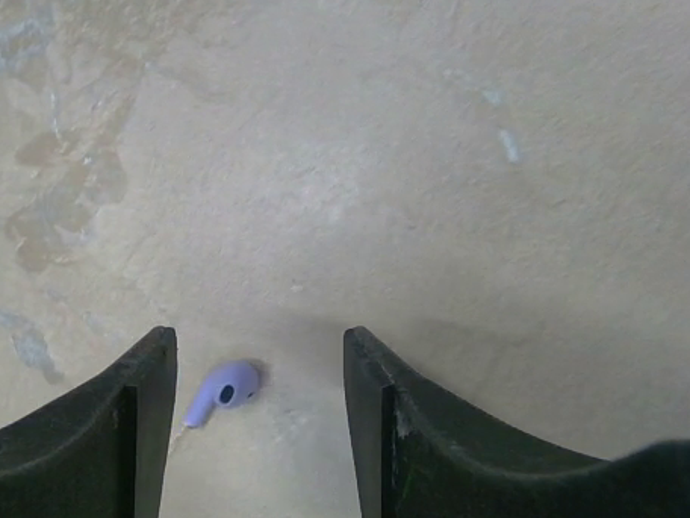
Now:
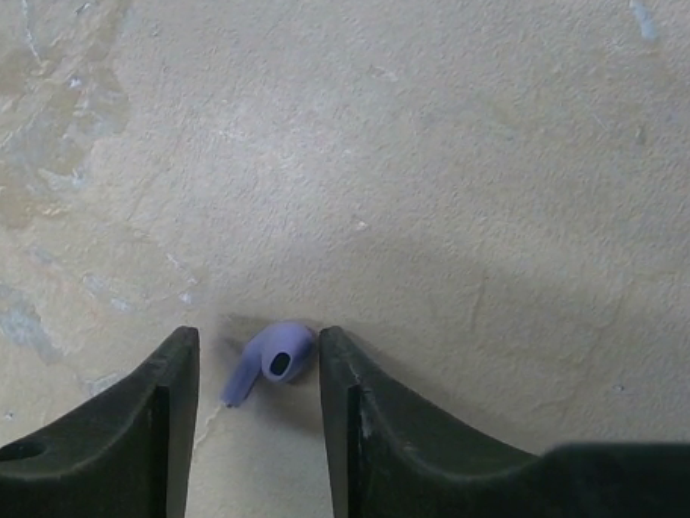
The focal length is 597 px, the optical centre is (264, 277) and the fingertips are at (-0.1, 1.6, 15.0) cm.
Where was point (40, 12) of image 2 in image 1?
[64, 105]
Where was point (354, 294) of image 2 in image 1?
[293, 341]
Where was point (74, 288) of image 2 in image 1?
[76, 322]
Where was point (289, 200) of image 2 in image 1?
[245, 264]
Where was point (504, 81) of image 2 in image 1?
[408, 183]
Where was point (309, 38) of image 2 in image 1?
[264, 141]
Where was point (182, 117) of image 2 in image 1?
[167, 194]
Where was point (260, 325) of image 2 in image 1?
[217, 361]
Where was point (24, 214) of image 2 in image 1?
[41, 260]
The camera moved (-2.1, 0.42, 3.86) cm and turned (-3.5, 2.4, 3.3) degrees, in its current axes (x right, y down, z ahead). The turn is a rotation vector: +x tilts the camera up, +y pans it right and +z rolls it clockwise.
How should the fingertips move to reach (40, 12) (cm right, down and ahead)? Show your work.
Same point in image 1: (64, 105)
Lens distortion: small
Corrected for the turn = (64, 105) rotated by (3.5, -2.4, -3.3) degrees = (21, 75)
Shift in y = 75 - 12 = 63 px
Pixels from centre = 75 - 277 = -202 px
Depth = (focal length * move down - pixels from centre * move ahead) / shift = (597 * 0.42 - (-202) * 3.86) / 63 = (250.74 - (-779.72)) / 63 = 1030.46 / 63 = 16.4 cm
Right of the camera = (x - centre x) * depth / focal length = (40 - 264) * 16.4 / 597 = -6.2 cm
Down from the camera = (y - centre y) * depth / focal length = (12 - 277) * 16.4 / 597 = -7.3 cm
From the fingertips = (right, down, depth) - fingertips = (-6.2, -7.3, 16.4) - (-0.1, 1.6, 15.0) = (-6.1, -8.9, 1.4) cm
Between the fingers? no
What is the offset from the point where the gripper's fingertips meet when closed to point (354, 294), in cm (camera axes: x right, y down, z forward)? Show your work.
Same point in image 1: (293, 341)
Lens distortion: small
Corrected for the turn = (293, 341) rotated by (3.5, -2.4, -3.3) degrees = (270, 303)
Shift in x = 270 - 354 = -84 px
Pixels from centre = 270 - 264 = 6 px
Depth = (focal length * move right - pixels from centre * move ahead) / shift = (597 * (-2.1) - 6 * 3.86) / (-84) = (-1253.7 - 23.16) / (-84) = -1276.86 / (-84) = 15.2 cm
Right of the camera = (x - centre x) * depth / focal length = (354 - 264) * 15.2 / 597 = 2.3 cm
Down from the camera = (y - centre y) * depth / focal length = (294 - 277) * 15.2 / 597 = 0.4 cm
From the fingertips = (right, down, depth) - fingertips = (2.3, 0.4, 15.2) - (-0.1, 1.6, 15.0) = (2.4, -1.2, 0.2) cm
Between the fingers? maybe
